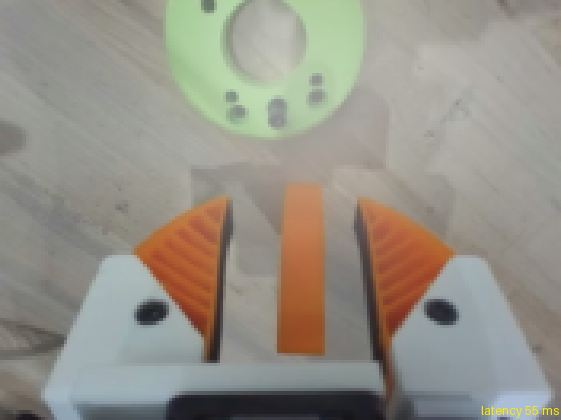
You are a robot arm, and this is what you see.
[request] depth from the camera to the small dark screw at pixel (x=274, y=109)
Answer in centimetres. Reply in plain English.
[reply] About 20.0cm.
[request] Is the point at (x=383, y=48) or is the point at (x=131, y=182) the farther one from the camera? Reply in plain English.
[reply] the point at (x=131, y=182)
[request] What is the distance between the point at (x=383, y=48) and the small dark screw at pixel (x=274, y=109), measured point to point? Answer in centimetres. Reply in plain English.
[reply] Roughly 6.2cm in a straight line.
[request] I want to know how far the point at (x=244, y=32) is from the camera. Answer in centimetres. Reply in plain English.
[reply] Around 20.4cm.
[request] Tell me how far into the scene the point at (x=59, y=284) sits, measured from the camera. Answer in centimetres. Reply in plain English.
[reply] The camera is 27.8cm from the point at (x=59, y=284).
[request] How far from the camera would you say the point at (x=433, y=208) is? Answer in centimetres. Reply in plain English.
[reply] Maybe 24.3cm.
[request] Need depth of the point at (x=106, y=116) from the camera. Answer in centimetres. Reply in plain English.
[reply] I'd say 22.7cm.
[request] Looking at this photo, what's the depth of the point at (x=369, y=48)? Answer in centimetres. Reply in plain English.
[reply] Its depth is about 20.6cm.
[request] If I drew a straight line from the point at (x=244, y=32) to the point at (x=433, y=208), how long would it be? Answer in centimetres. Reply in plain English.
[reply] Somewhere around 14.0cm.
